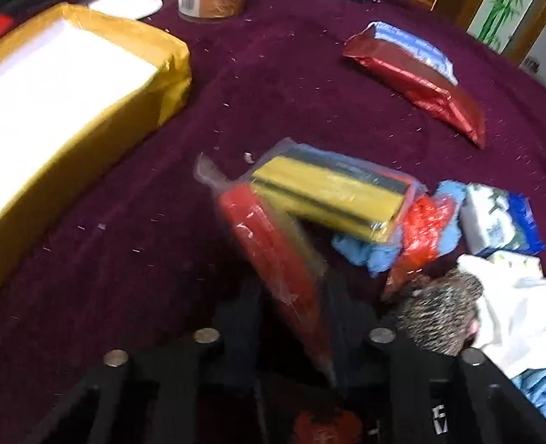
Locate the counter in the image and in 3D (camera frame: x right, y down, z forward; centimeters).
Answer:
(122, 261), at (-8.1, 2.2, 14.9)

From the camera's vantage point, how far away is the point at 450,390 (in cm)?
6.2

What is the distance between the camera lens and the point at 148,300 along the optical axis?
142 millimetres

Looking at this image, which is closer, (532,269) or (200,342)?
(200,342)

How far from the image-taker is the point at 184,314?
143 millimetres

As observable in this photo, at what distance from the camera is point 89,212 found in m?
0.158

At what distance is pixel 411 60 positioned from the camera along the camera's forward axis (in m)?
0.264

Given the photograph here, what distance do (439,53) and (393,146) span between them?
8.35 inches

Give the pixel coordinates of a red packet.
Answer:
[280, 261]

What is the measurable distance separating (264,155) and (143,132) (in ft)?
0.272

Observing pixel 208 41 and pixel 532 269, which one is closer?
pixel 532 269

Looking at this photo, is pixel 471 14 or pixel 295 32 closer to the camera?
pixel 295 32

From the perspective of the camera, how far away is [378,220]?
0.431 ft

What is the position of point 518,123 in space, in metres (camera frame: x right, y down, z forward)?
(0.329, -0.126, 0.292)

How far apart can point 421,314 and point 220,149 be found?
0.153 meters

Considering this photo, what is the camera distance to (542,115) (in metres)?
0.321

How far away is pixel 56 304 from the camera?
0.129 metres

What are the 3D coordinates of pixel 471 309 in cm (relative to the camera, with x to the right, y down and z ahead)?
(8.7, 4.1, 11.0)

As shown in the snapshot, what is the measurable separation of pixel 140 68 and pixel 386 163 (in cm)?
21.0
